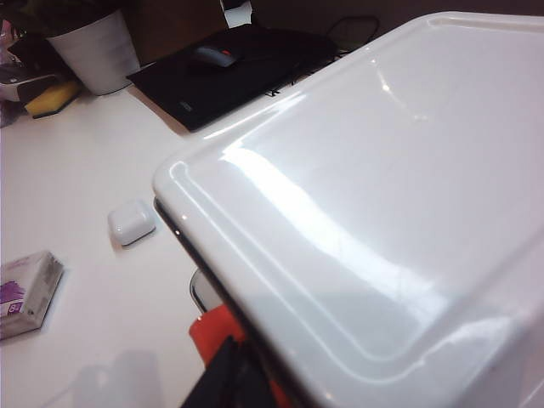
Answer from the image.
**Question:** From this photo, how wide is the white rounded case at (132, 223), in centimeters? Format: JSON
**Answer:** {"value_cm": 4.3}

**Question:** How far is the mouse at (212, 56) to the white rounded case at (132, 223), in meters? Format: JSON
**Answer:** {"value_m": 0.384}

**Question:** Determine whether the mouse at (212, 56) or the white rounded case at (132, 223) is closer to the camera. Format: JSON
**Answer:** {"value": "white rounded case"}

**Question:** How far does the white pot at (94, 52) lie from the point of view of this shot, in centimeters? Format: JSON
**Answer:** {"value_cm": 77.3}

